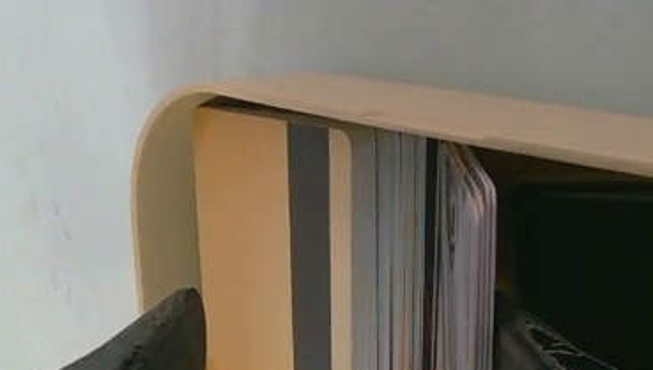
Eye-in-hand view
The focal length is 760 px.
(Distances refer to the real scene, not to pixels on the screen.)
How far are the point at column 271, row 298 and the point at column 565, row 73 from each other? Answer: Straight line: 8.4 centimetres.
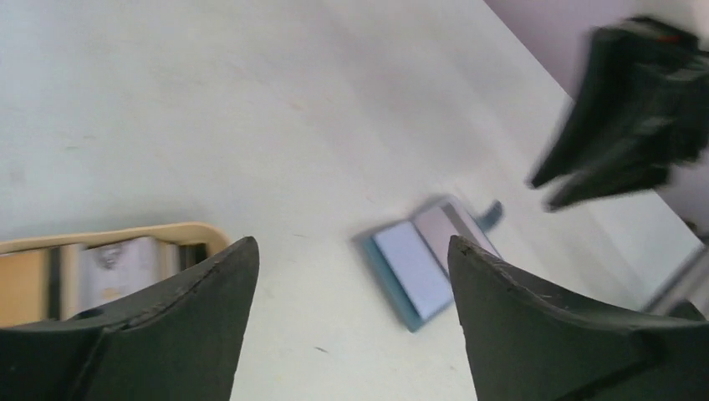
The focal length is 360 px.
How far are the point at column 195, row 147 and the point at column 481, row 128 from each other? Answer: Straight line: 39.5 centimetres.
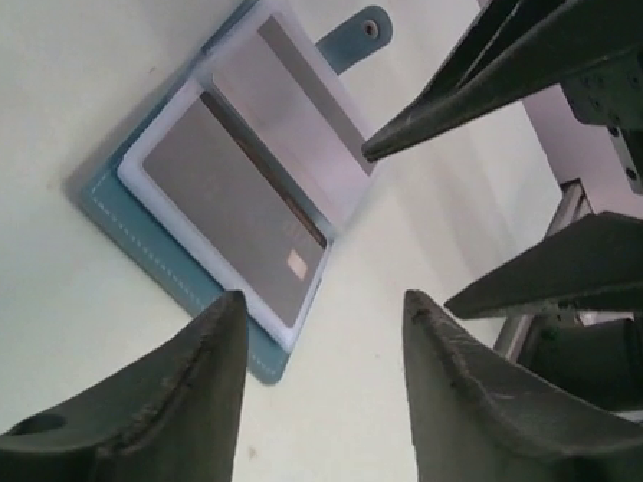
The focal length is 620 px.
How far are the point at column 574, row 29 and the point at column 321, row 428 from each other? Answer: Straight line: 17.6 centimetres.
